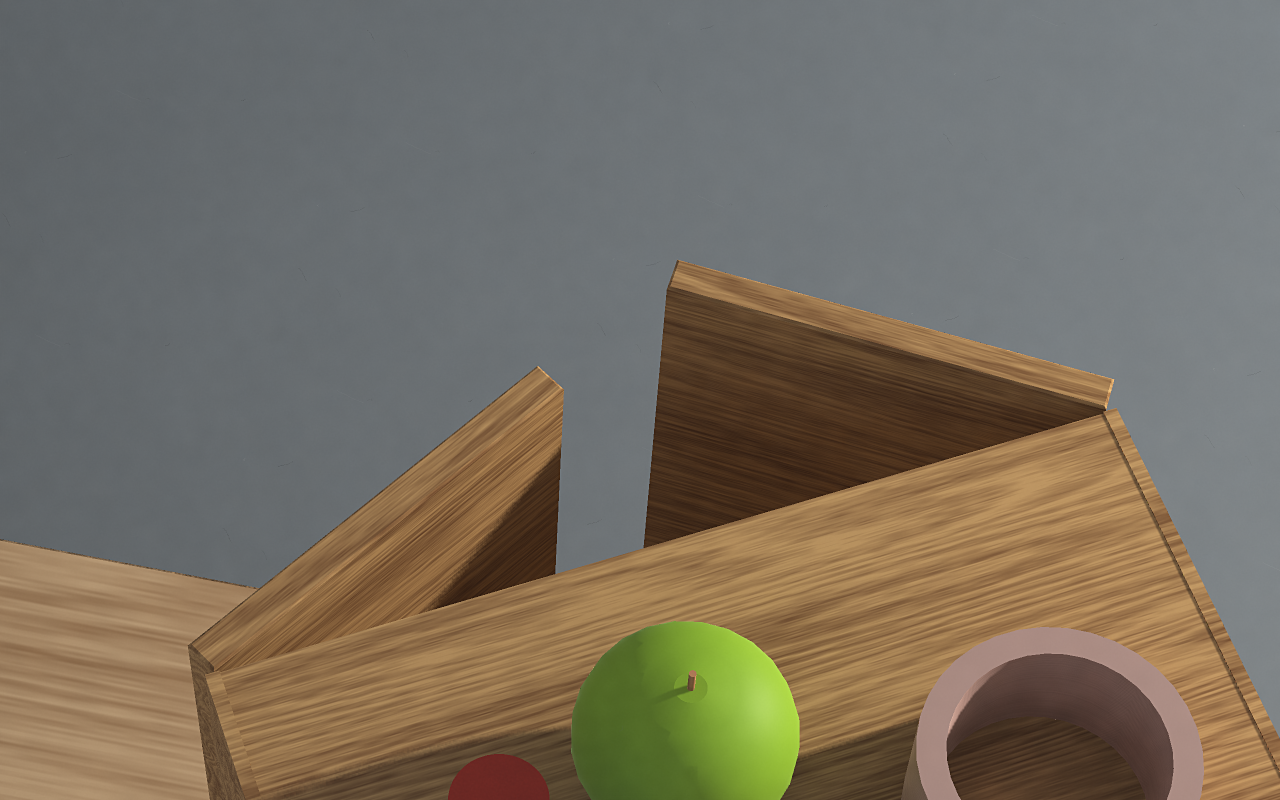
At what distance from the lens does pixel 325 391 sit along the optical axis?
2.640 m

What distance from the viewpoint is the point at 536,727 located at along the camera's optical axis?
1229 mm

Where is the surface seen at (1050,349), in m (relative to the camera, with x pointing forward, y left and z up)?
(2.687, -0.312, 0.038)

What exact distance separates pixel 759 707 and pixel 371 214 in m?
1.599

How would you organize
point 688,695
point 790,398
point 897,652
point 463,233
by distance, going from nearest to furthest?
point 688,695 < point 897,652 < point 790,398 < point 463,233

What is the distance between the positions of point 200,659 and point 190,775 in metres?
0.492

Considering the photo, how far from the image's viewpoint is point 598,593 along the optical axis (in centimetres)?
125.7

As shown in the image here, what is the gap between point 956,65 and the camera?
282.3cm

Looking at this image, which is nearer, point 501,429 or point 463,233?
point 501,429

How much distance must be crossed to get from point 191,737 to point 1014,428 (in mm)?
555

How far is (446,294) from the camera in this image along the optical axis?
2.690m

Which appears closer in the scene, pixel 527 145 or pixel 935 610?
pixel 935 610

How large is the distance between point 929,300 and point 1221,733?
147.9cm

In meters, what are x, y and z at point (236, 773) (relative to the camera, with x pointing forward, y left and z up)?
(1.217, 0.139, -0.128)

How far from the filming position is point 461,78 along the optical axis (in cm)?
279.6

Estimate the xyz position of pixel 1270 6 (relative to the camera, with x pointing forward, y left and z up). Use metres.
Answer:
(2.868, -0.511, 0.319)

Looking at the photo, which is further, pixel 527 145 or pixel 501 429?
pixel 527 145

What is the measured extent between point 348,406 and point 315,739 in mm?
1420

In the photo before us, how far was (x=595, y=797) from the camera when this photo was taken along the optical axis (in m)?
1.176

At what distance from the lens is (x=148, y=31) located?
9.208ft

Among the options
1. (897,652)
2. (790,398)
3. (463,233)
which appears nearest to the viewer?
(897,652)

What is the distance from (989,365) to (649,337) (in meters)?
1.369

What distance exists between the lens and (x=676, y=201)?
9.000 feet
